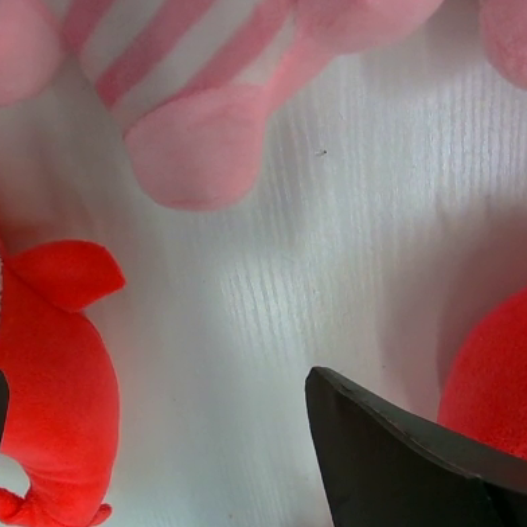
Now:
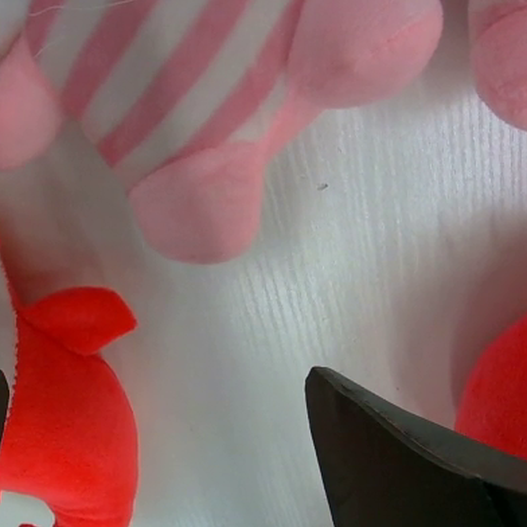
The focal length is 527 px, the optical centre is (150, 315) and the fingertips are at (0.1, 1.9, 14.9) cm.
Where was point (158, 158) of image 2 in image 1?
[158, 95]
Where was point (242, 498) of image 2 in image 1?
[222, 473]
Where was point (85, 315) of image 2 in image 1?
[72, 269]
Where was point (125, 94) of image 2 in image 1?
[128, 24]
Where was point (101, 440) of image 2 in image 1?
[82, 399]
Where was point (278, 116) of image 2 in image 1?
[285, 59]
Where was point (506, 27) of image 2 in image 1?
out of view
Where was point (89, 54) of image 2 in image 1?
out of view
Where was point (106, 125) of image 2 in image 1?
[107, 59]
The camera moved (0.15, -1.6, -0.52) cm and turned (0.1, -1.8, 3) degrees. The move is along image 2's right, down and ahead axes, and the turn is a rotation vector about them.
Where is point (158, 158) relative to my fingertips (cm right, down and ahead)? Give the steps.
In image 1: (158, 95)
Lens distortion: small
Without the rotation = (158, 95) rotated by (-0.1, 1.8, -3) degrees = (163, 95)
Parallax in y = 95 - 158 = -63 px
Pixels from centre = 95 - 315 = -220 px
Depth = (focal length * move down - pixels from centre * move ahead) / parallax = (527 * (-1.6) - (-220) * (-0.52)) / (-63) = (-843.2 - 114.4) / (-63) = -957.6 / (-63) = 15.2 cm
Right of the camera = (x - centre x) * depth / focal length = (158 - 150) * 15.2 / 527 = 0.2 cm
Down from the camera = (y - centre y) * depth / focal length = (158 - 315) * 15.2 / 527 = -4.5 cm
Offset = (right, down, depth) - fingertips = (0.2, -4.5, 15.2) - (0.1, 1.9, 14.9) = (0.1, -6.4, 0.3) cm
Would the fingertips close on that exact spot? no
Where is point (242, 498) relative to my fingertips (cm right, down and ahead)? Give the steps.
In image 1: (222, 473)
Lens distortion: small
Without the rotation = (222, 473) rotated by (-0.1, 1.8, -3) degrees = (247, 470)
Parallax in y = 470 - 498 = -28 px
Pixels from centre = 470 - 315 = 155 px
Depth = (focal length * move down - pixels from centre * move ahead) / parallax = (527 * (-1.6) - 155 * (-0.52)) / (-28) = (-843.2 - (-80.6)) / (-28) = -762.6 / (-28) = 27.2 cm
Right of the camera = (x - centre x) * depth / focal length = (242 - 150) * 27.2 / 527 = 4.7 cm
Down from the camera = (y - centre y) * depth / focal length = (498 - 315) * 27.2 / 527 = 9.4 cm
Offset = (right, down, depth) - fingertips = (4.7, 9.4, 27.2) - (0.1, 1.9, 14.9) = (4.6, 7.5, 12.3) cm
Would the fingertips close on that exact spot? no
